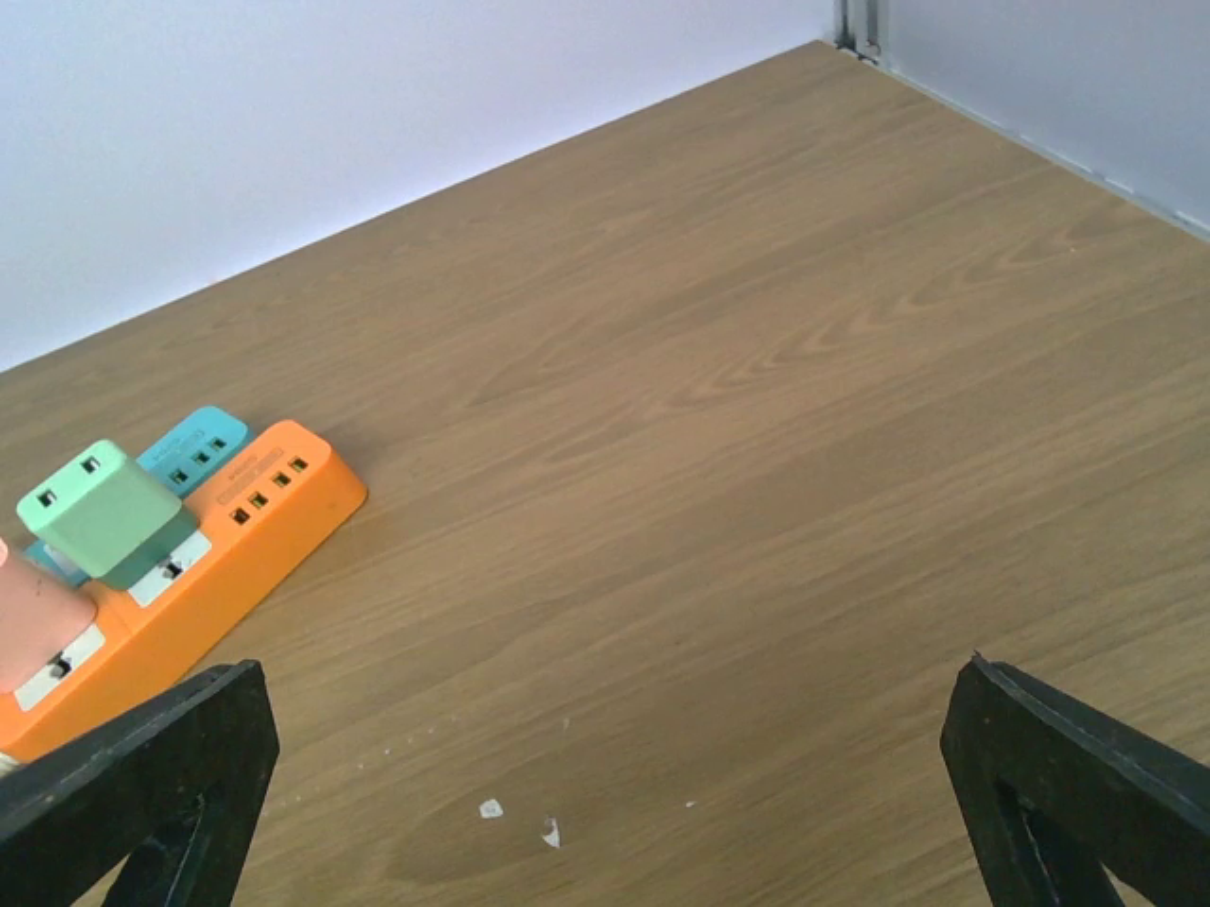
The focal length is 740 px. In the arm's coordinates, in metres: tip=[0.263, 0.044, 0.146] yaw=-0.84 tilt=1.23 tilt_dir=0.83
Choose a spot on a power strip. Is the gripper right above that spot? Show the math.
Power strip: pixel (284, 496)
Spot straight below the gripper: below the image
Offset right in the image ≈ -0.168 m
Offset up in the image ≈ 0.157 m
Image right, in the arm's axes = (cos(yaw), sin(yaw)) = (cos(-0.84), sin(-0.84)) = (0.667, -0.745)
Image up, in the arm's axes = (-sin(yaw), cos(yaw)) = (0.745, 0.667)
Move = offset right * image right + offset up * image up = -0.168 * (0.667, -0.745) + 0.157 * (0.745, 0.667) = (0.005, 0.230) m
New position = tip + move = (0.263, 0.044) + (0.005, 0.230) = (0.268, 0.274) m
Length of the move = sqrt(0.005^2 + 0.230^2) = 0.230 m
Lined up (within 0.02 m)? 0.230 >= 0.02, so no
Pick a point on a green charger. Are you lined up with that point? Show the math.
Green charger: pixel (103, 511)
Spot straight below the gripper: below the image
Offset right in the image ≈ -0.215 m
Offset up in the image ≈ 0.133 m
Image right, in the arm's axes = (cos(yaw), sin(yaw)) = (cos(-0.84), sin(-0.84)) = (0.667, -0.745)
Image up, in the arm's axes = (-sin(yaw), cos(yaw)) = (0.745, 0.667)
Move = offset right * image right + offset up * image up = -0.215 * (0.667, -0.745) + 0.133 * (0.745, 0.667) = (-0.044, 0.249) m
New position = tip + move = (0.263, 0.044) + (-0.044, 0.249) = (0.219, 0.293) m
Length of the move = sqrt((-0.044)^2 + 0.249^2) = 0.253 m
Lined up (within 0.02 m)? 0.253 >= 0.02, so no
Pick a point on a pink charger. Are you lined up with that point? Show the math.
Pink charger: pixel (44, 615)
Spot straight below the gripper: below the image
Offset right in the image ≈ -0.239 m
Offset up in the image ≈ 0.102 m
Image right, in the arm's axes = (cos(yaw), sin(yaw)) = (cos(-0.84), sin(-0.84)) = (0.667, -0.745)
Image up, in the arm's axes = (-sin(yaw), cos(yaw)) = (0.745, 0.667)
Move = offset right * image right + offset up * image up = -0.239 * (0.667, -0.745) + 0.102 * (0.745, 0.667) = (-0.083, 0.246) m
New position = tip + move = (0.263, 0.044) + (-0.083, 0.246) = (0.180, 0.290) m
Length of the move = sqrt((-0.083)^2 + 0.246^2) = 0.260 m
Lined up (within 0.02 m)? 0.260 >= 0.02, so no
